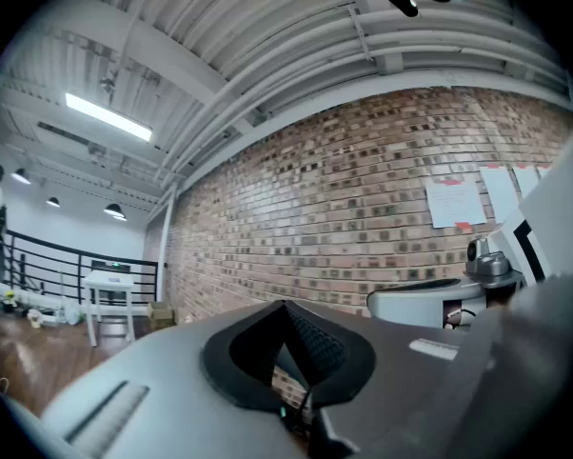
Prompt: Need the camera-distance difference: the surface at (172, 233) minus the surface at (308, 262). Tell me briefly.
Response: 5.3 feet, approximately.

Prompt: What is the depth value of the surface at (188, 126)? Tell me briefly.
Response: Looks like 4.3 feet.

Prompt: The surface at (286, 141) is how far from the camera? Answer in a sentence.
Response: I'd estimate 4.0 feet.

Prompt: depth from camera for the surface at (275, 121)
Answer in a sentence.
Response: I'd estimate 4.5 feet.

Prompt: Give me the depth of the surface at (251, 211). Tell me briefly.
Response: Roughly 4.2 feet.

Prompt: Quick sanity check: the surface at (202, 307) more than 10 feet out from the camera?
Response: no

